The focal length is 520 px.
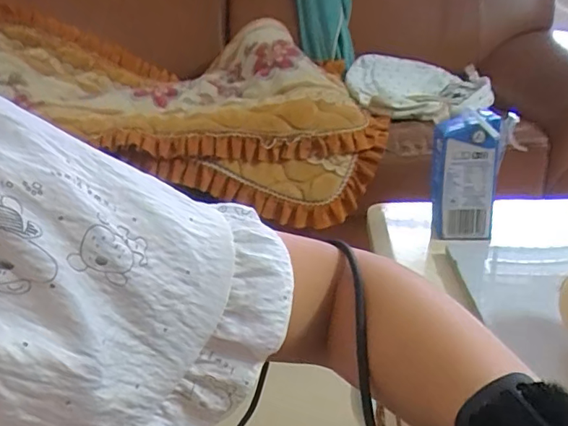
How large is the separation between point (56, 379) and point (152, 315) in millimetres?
49

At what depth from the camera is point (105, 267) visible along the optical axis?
0.698 ft

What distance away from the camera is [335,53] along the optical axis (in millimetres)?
1531

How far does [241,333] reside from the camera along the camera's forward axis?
0.255 meters

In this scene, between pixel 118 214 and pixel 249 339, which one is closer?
pixel 118 214

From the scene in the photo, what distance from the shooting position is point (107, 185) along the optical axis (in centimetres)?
22.2

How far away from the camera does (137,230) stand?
0.227 metres

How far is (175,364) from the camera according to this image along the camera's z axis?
250 millimetres

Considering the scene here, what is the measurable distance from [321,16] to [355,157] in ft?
1.933

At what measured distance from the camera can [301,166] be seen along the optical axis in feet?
3.502

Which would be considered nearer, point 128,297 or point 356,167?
point 128,297

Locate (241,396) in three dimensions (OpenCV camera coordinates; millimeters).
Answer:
(-22, 94, 265)

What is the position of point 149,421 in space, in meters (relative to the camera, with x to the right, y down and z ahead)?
(-0.066, 0.102, 0.253)

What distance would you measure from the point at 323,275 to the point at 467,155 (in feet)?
0.624

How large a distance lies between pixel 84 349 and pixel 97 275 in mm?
29

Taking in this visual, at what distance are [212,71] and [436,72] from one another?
2.081 feet

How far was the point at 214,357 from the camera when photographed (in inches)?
10.20

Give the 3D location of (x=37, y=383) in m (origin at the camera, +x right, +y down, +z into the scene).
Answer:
(-0.092, 0.064, 0.194)

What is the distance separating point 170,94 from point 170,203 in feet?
3.390

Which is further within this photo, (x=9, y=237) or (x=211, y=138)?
(x=211, y=138)

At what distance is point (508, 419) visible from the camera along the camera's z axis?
18.2cm

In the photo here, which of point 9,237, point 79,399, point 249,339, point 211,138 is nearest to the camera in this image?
point 9,237

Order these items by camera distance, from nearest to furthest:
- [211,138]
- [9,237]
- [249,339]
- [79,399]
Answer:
[9,237], [79,399], [249,339], [211,138]
